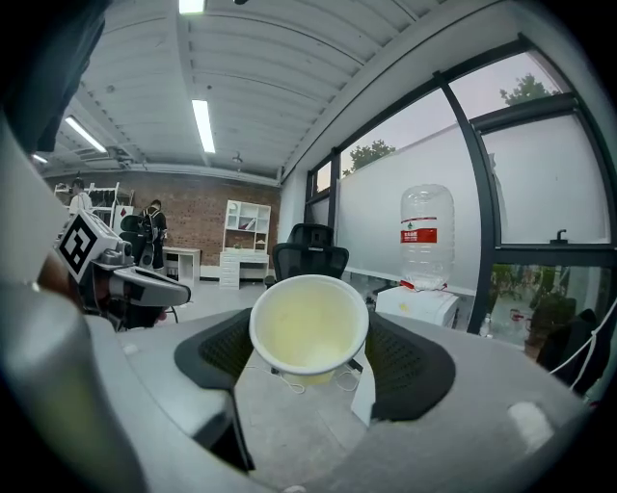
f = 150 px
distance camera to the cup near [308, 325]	0.09 m.
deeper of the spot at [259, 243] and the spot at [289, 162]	The spot at [259, 243].
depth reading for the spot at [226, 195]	3.01 m.
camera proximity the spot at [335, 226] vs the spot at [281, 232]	The spot at [335, 226].
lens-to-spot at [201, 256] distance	2.87 m.
